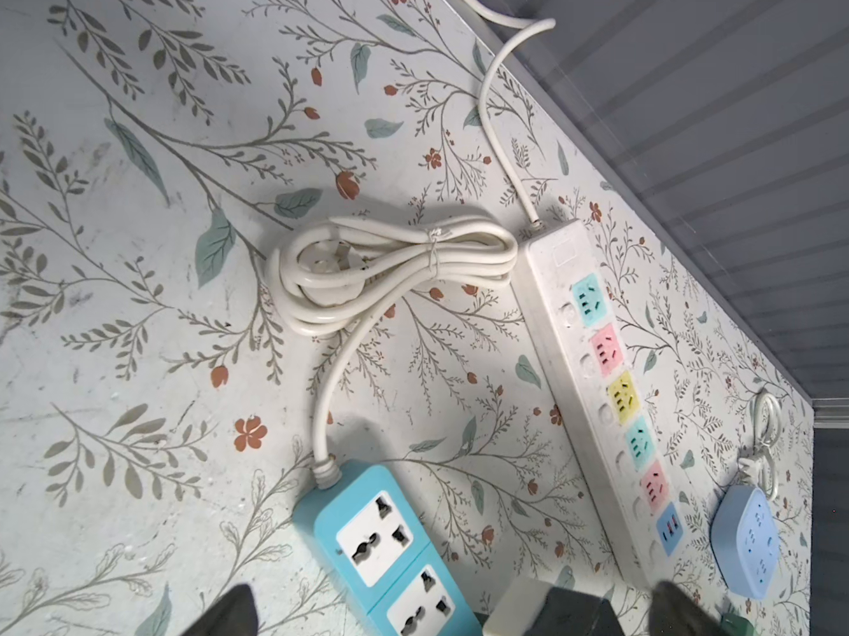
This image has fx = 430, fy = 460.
Suppose a light puff of air blows the white power strip at (559, 285) slightly toward the camera's left. Do the white power strip at (559, 285) and the teal power strip at (356, 520) end up further apart or closer together?
a: further apart
b: closer together
b
Reading the scene left to right like a line of text, which comes first, the teal power strip at (356, 520) or the white power strip at (559, 285)?
a: the white power strip
b: the teal power strip
b
To focus on the teal power strip at (356, 520) instead of the white power strip at (559, 285), should a photographer set the lens farther or nearer?
a: farther
b: nearer
b
